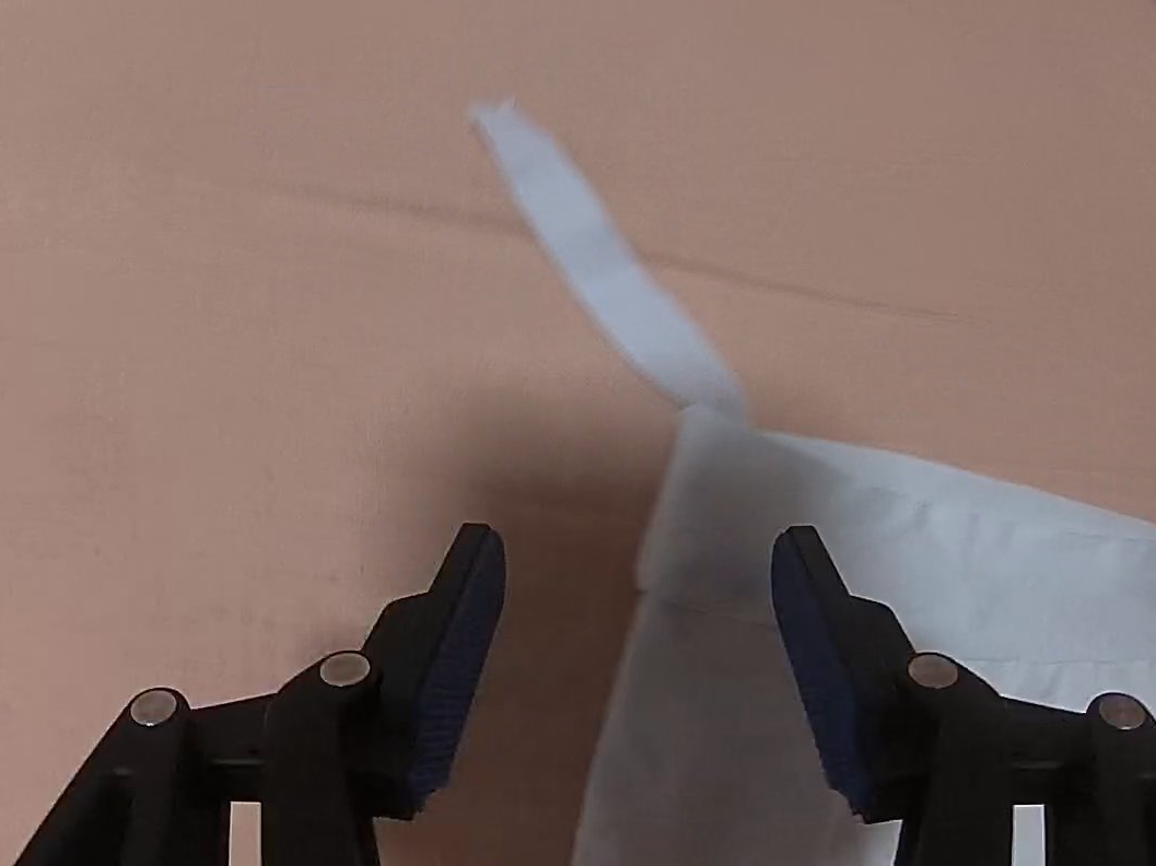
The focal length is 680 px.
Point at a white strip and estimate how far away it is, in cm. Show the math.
Location: (629, 305)
Edges: (572, 292), (630, 248)
Size in pixels = √((630 − 572)² + (292 − 248)²) = 73 px
Physical size ≈ 2.0 cm
Depth = focal length × physical size / size in pixels = 680 × 2.0 / 73 = 18.6 cm
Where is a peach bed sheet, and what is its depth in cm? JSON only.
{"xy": [185, 315], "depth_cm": 15.7}
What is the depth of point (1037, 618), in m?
0.166
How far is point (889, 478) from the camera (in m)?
0.173
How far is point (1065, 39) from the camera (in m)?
0.252
